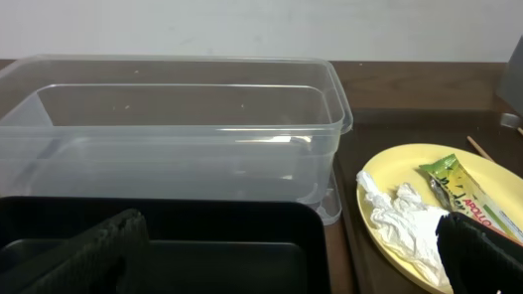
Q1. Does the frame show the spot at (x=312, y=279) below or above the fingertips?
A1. below

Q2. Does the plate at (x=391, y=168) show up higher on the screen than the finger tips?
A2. yes

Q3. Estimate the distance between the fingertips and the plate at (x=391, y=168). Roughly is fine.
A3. 29 centimetres

